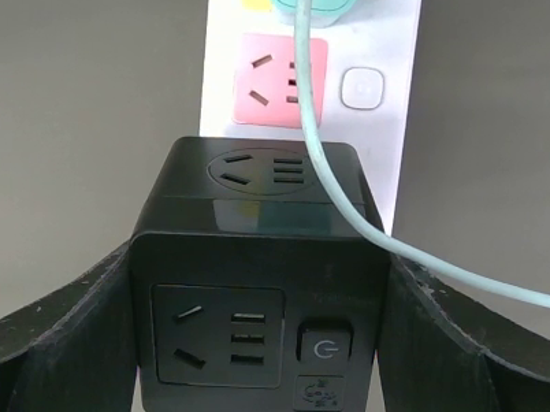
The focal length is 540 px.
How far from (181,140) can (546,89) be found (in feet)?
0.519

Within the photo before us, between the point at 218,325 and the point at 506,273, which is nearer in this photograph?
the point at 218,325

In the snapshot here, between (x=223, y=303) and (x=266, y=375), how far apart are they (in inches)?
0.92

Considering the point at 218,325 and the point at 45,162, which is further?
the point at 45,162

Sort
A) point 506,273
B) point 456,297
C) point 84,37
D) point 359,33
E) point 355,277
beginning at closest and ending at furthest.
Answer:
point 456,297 < point 355,277 < point 359,33 < point 84,37 < point 506,273

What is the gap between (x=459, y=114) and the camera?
0.747 feet

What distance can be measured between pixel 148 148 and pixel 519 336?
0.593 feet

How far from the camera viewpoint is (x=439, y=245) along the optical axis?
241 millimetres

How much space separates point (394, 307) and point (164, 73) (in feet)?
0.493

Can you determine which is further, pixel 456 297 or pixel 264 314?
pixel 264 314

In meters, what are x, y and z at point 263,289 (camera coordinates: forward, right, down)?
(0.123, -0.003, 0.019)

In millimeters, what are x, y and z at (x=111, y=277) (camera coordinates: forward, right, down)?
(112, -34, 15)

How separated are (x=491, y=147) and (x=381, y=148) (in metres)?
0.061

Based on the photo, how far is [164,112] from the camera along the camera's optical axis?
0.229 meters

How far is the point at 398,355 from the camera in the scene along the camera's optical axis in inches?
4.60

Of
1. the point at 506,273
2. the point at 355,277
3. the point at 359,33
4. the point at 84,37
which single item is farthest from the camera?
the point at 506,273

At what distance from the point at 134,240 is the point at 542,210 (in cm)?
19.1

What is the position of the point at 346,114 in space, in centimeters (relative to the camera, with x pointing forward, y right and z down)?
(19.9, 2.7, -3.4)

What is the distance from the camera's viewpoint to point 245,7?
0.189m

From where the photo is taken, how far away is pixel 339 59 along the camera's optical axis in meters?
0.194

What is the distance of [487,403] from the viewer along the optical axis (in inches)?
2.78

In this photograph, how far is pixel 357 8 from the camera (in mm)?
190

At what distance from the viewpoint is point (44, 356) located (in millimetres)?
77
